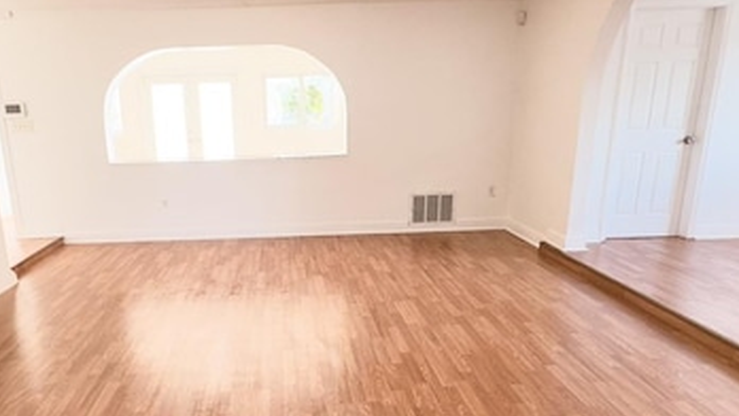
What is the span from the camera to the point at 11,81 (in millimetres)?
5291

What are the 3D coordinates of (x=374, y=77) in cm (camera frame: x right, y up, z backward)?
(0, 138, -605)

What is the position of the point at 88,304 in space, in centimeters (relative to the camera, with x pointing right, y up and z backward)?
(-221, -75, -389)

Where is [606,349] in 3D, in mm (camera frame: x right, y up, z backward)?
(1365, -854, -3395)

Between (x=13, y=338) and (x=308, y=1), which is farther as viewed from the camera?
(x=308, y=1)

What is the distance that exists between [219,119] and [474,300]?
24.0 ft

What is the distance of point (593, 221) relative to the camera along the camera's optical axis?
562 cm

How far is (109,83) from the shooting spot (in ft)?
18.1

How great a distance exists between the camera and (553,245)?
5.41 metres

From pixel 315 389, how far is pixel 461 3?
4.66 metres

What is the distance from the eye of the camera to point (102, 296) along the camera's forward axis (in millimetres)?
4099

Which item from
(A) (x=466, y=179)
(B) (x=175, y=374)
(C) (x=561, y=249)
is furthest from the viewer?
(A) (x=466, y=179)

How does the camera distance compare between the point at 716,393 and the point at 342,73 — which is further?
the point at 342,73

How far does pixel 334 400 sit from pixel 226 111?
8315mm

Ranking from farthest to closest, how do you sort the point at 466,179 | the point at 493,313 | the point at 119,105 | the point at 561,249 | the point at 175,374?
the point at 119,105 > the point at 466,179 > the point at 561,249 > the point at 493,313 > the point at 175,374

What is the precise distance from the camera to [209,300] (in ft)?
13.3

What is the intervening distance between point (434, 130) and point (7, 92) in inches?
181

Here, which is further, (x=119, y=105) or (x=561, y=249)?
(x=119, y=105)

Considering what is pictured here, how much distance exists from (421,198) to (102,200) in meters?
3.61

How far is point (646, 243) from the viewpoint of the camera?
5633 millimetres

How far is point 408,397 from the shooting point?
2.71 metres

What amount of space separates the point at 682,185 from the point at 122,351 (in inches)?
211

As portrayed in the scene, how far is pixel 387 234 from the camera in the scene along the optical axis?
20.7ft
